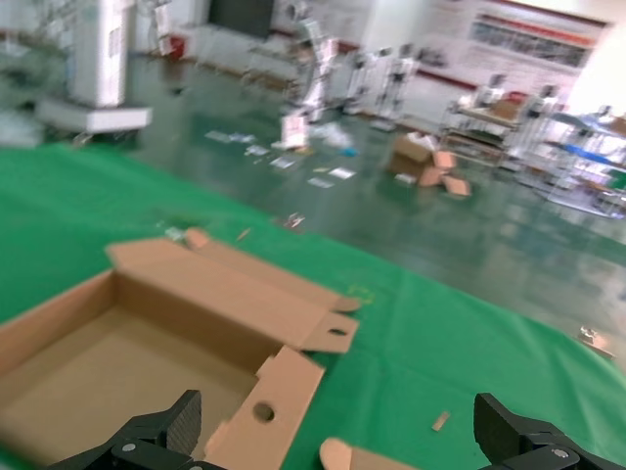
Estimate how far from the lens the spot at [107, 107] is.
about 2.806 metres
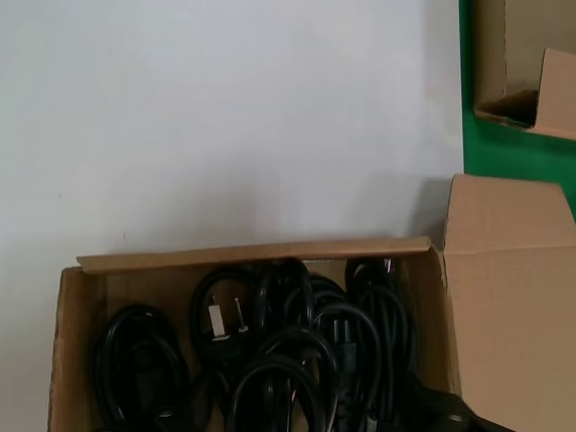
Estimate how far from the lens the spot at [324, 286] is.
about 0.225 metres
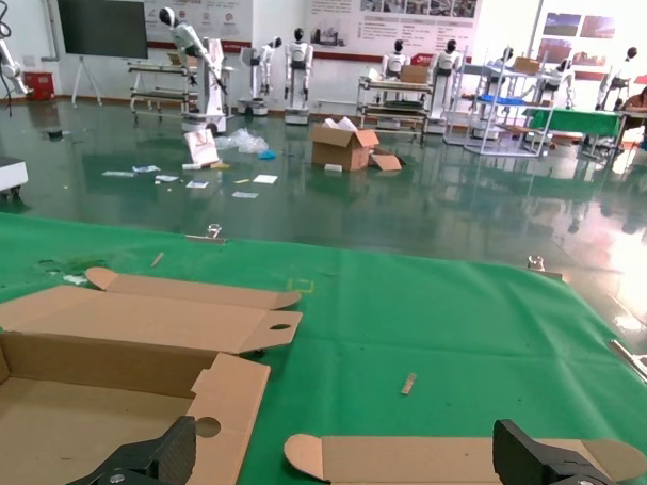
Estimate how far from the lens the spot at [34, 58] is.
about 5.853 metres
